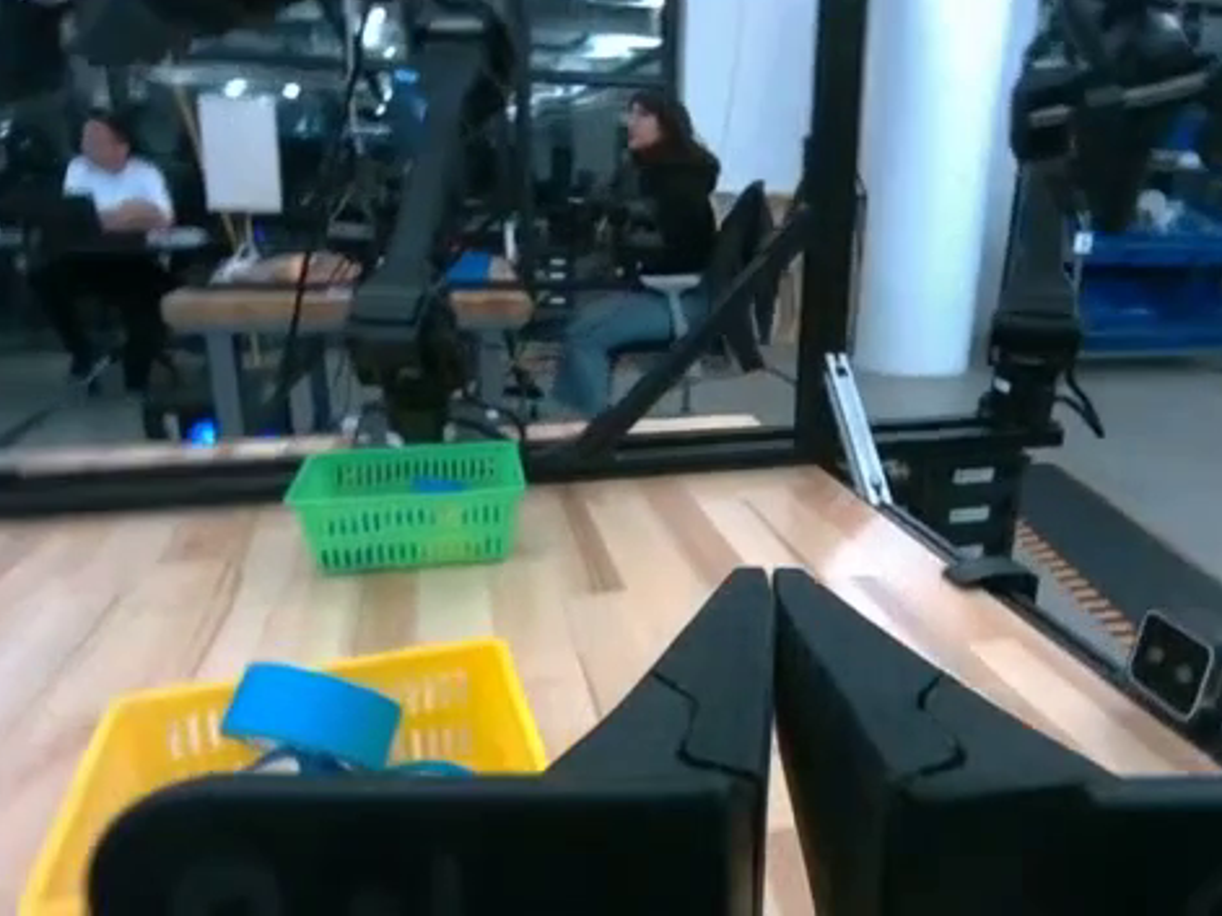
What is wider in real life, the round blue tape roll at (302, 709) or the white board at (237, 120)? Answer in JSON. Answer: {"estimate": "white board"}
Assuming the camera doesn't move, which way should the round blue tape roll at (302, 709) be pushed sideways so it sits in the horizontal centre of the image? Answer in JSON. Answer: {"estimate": "right"}
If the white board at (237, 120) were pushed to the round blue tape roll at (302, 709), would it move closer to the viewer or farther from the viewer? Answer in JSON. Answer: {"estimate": "closer"}
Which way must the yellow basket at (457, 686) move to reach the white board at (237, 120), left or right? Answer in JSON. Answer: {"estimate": "left"}
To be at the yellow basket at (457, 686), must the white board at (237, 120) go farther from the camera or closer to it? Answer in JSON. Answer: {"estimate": "closer"}
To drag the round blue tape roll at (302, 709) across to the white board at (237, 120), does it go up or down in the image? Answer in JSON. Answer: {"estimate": "up"}
